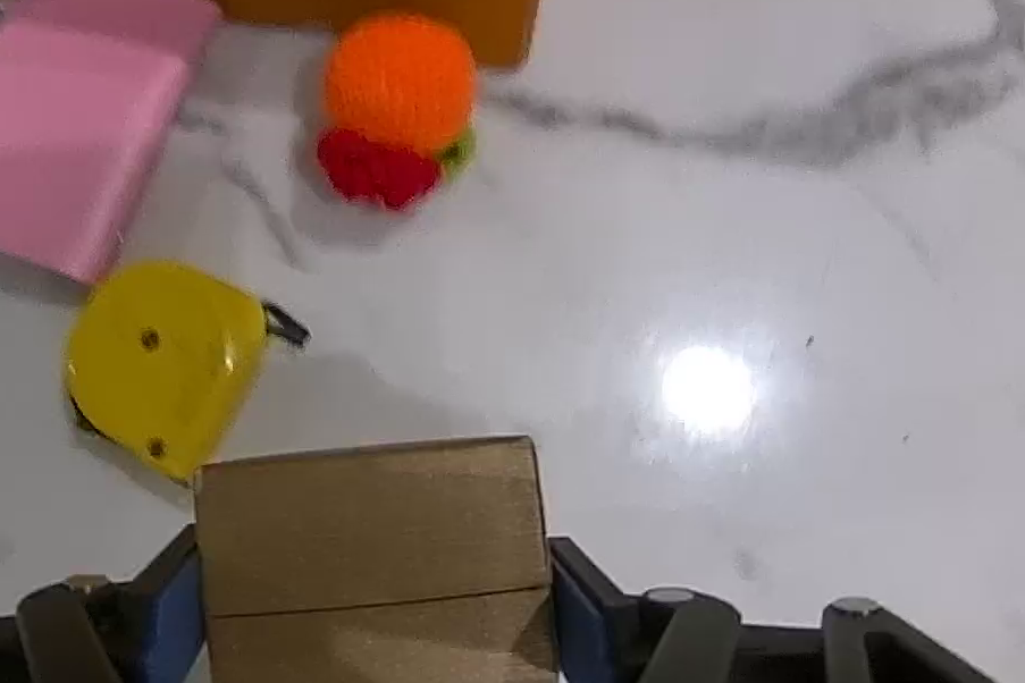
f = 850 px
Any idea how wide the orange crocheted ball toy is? about 1.6 in
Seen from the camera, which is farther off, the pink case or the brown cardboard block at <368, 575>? the pink case
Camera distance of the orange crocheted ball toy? about 8.3 in
